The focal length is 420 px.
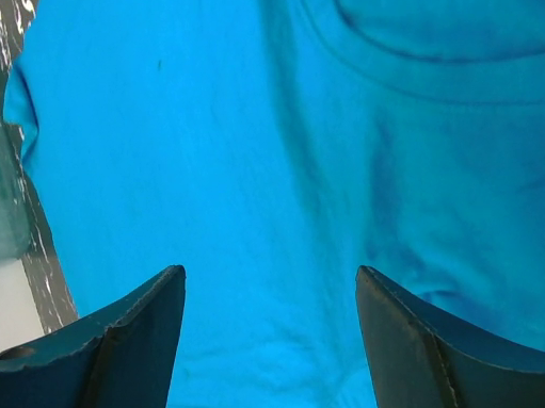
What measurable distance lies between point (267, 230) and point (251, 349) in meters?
0.097

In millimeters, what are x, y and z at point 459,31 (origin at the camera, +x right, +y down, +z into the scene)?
(75, -70, 170)

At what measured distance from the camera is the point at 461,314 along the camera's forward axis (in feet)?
0.609

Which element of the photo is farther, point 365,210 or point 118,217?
point 118,217

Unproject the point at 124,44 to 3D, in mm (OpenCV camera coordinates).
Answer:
(-123, -133, 352)

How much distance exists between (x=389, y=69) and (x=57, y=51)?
396 mm

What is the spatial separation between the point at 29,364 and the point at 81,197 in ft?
1.491

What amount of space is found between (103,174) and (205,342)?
7.93 inches

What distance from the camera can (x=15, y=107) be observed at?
0.542m

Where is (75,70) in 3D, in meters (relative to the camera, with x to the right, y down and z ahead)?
(-0.200, -0.135, 0.427)

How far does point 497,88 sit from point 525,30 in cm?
2.2

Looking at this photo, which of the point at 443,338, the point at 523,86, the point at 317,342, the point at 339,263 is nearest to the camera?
the point at 443,338

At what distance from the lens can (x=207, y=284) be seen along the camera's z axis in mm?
329

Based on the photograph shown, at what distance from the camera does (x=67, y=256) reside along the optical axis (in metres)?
0.549

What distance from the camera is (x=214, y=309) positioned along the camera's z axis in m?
0.328

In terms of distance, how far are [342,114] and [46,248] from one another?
0.563 meters

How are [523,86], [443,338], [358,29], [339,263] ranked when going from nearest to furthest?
1. [443,338]
2. [523,86]
3. [358,29]
4. [339,263]

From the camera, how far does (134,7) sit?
330 millimetres

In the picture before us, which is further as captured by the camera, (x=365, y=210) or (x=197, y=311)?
(x=197, y=311)

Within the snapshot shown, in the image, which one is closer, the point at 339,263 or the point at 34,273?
the point at 339,263

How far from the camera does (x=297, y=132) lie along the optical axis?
237 millimetres

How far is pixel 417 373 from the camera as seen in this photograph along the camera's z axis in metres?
0.087

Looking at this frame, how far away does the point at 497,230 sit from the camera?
0.171 m
